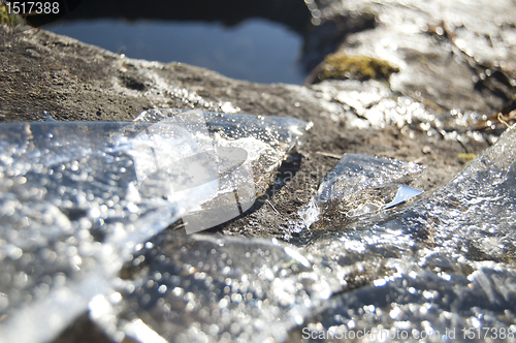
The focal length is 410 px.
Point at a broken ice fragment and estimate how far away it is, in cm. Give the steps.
Position in the image: (233, 156)
Endpoints: (184, 216), (279, 117)
Apparent span = √((279 - 184)² + (216 - 117)²) = 137 px
True span ≈ 10.8 cm
Depth = focal length × true span / apparent span = 410 × 10.8 / 137 = 32.3 cm
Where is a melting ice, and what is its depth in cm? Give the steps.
Position in the image: (361, 188)
Endpoints: (299, 211), (423, 167)
Apparent span = √((423 - 299)² + (211 - 167)²) = 132 px
True span ≈ 10.4 cm
Depth = focal length × true span / apparent span = 410 × 10.4 / 132 = 32.3 cm
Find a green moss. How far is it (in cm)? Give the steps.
Position in the image: (355, 67)
Endpoints: (323, 66), (398, 69)
Apparent span = √((398 - 323)² + (69 - 66)²) = 75 px
True span ≈ 9.7 cm
Depth = focal length × true span / apparent span = 410 × 9.7 / 75 = 53.0 cm
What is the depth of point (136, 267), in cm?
22.4
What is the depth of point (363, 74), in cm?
52.5
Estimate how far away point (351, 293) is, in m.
0.237
